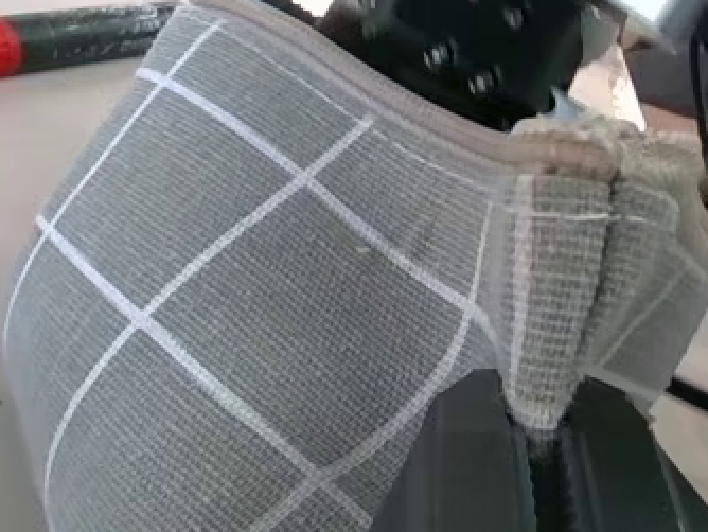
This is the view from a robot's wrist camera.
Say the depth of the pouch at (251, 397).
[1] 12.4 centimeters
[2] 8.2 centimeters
1
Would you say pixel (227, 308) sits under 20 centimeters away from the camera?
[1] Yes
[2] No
1
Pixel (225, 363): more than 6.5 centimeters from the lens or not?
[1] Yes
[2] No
1
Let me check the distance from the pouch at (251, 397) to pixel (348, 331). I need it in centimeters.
1.7 centimeters
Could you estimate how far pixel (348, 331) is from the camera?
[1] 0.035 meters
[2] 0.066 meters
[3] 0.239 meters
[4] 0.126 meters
4
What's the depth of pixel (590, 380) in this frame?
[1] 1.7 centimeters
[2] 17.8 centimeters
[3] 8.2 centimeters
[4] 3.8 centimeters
3
